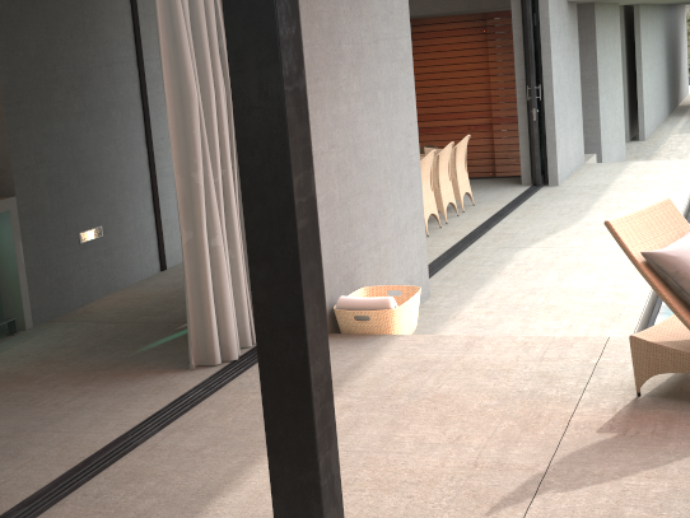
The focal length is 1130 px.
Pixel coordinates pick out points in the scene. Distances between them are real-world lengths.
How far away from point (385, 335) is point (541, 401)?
1.59 m

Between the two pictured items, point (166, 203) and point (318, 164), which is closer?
point (318, 164)

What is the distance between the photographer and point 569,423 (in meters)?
5.00

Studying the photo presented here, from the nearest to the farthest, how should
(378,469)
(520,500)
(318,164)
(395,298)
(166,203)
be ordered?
1. (520,500)
2. (378,469)
3. (318,164)
4. (395,298)
5. (166,203)

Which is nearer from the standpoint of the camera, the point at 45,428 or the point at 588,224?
the point at 45,428

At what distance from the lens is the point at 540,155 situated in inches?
573

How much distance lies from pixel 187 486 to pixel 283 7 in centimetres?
277

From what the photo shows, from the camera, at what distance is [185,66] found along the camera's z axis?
6008 millimetres

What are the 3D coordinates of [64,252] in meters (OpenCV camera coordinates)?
(-2.00, -0.05, 7.98)

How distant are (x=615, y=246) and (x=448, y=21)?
9.63 meters

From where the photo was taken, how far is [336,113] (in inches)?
278

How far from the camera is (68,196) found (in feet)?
26.3

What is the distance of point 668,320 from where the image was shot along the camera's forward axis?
5.50 metres

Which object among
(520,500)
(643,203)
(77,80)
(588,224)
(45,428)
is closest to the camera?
(520,500)

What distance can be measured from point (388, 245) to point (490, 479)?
3.68 m

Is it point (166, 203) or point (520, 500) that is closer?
point (520, 500)

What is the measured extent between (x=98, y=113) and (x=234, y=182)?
2.33m

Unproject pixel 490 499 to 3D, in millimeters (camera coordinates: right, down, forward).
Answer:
(547, 902, 4258)

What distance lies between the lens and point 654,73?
27.4 meters

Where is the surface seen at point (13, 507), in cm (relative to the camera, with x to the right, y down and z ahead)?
(-132, 99, 451)

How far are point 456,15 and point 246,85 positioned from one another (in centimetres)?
1720

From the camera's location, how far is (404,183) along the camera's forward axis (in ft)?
27.4

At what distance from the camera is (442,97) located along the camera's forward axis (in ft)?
63.6
